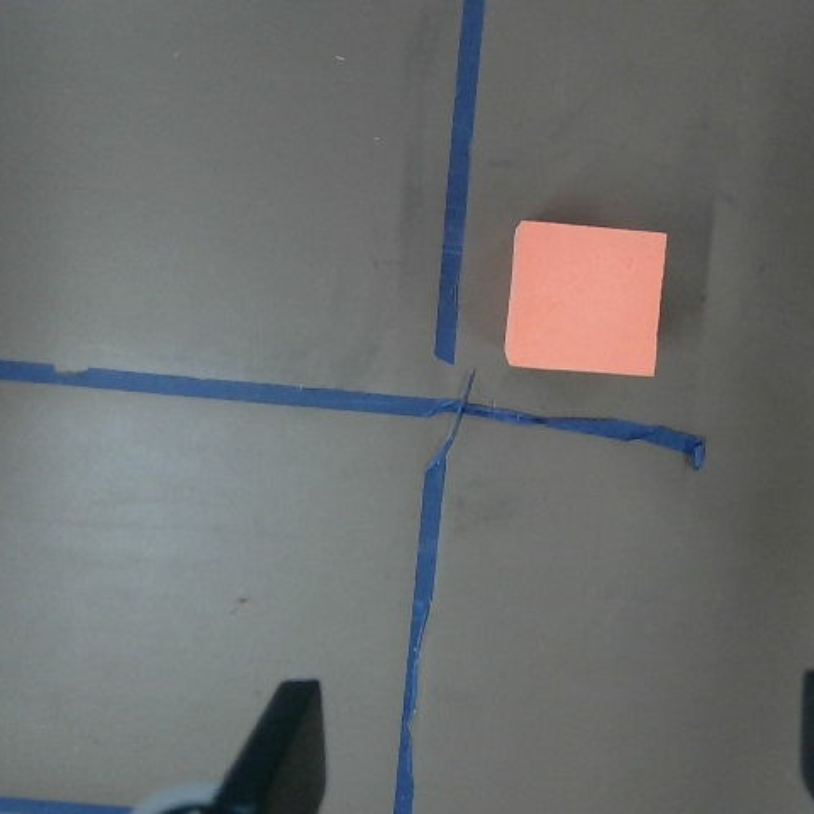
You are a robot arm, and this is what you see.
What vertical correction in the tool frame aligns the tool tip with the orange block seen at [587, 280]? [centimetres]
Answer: up 9.3
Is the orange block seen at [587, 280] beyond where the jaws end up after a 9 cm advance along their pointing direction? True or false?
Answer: true
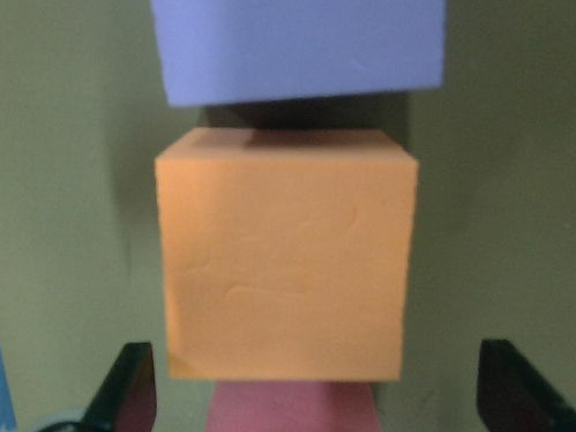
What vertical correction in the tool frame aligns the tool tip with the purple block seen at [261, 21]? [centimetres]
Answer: up 8.8
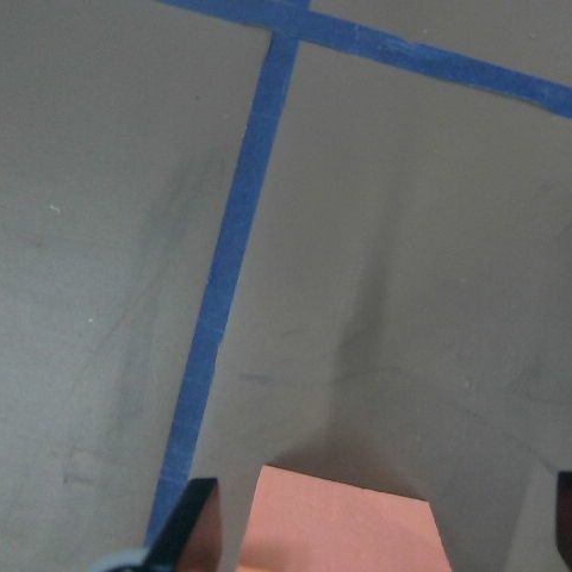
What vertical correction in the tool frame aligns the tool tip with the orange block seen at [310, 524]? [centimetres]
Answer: down 1.3
